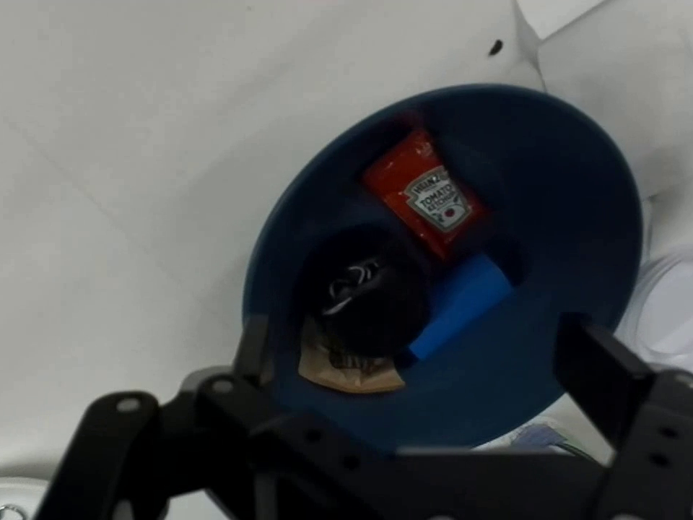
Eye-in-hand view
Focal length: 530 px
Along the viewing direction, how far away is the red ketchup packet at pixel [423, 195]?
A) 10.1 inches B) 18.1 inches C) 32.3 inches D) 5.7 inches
A

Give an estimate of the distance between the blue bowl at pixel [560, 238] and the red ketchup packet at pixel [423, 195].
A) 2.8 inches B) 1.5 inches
A

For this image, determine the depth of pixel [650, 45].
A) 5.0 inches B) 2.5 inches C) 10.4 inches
C

